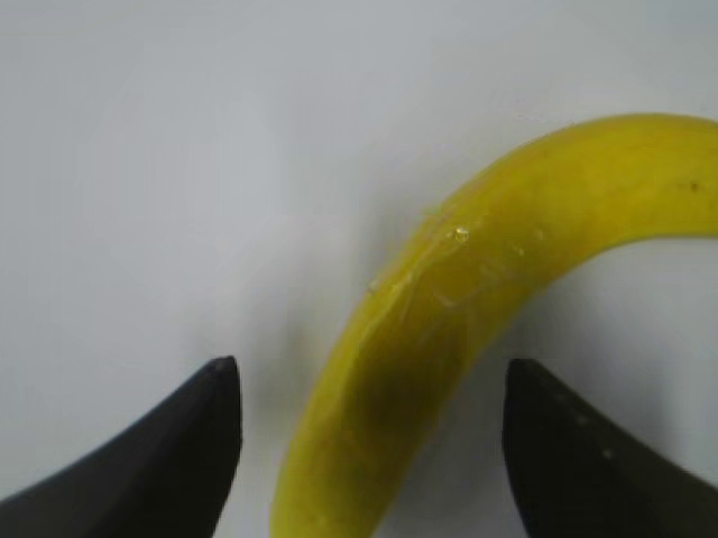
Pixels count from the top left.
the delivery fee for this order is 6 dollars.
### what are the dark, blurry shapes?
the gripper's fingers

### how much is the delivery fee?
the delivery fee is 6 dollars.

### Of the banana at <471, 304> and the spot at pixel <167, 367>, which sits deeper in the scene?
The spot at pixel <167, 367>.

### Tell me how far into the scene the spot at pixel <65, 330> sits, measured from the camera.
19.2 cm.

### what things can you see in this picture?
there's a yellow banana on a plain pale surface, with two dark gripper fingers at the bottom.

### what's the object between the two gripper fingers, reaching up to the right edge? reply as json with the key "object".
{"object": "banana"}

